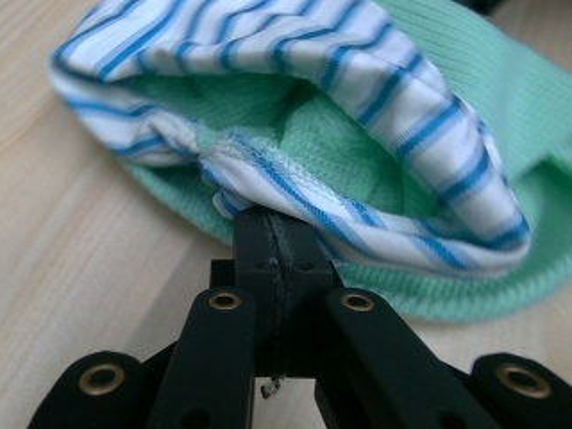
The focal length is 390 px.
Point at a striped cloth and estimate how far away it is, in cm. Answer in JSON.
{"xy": [326, 42], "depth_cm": 8.7}
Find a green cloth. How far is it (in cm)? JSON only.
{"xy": [544, 109], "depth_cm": 12.9}
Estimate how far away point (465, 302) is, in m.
0.119
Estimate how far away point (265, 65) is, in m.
0.090
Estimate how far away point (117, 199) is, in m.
0.129
